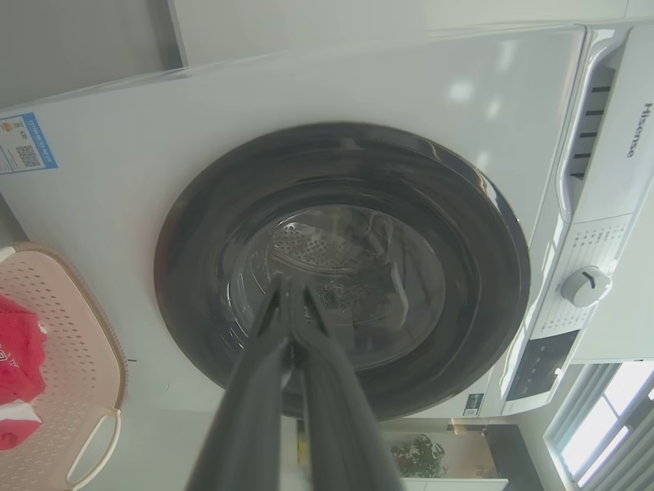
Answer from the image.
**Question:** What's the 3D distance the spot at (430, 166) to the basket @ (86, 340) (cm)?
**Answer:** 53.0 cm

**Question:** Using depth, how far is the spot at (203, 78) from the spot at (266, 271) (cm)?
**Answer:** 26.8 cm

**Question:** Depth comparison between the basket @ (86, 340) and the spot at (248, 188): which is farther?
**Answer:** the basket @ (86, 340)

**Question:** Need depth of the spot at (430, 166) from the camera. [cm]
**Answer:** 35.0 cm

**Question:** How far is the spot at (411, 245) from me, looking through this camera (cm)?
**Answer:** 44.1 cm

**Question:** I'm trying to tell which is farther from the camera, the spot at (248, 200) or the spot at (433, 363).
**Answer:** the spot at (433, 363)

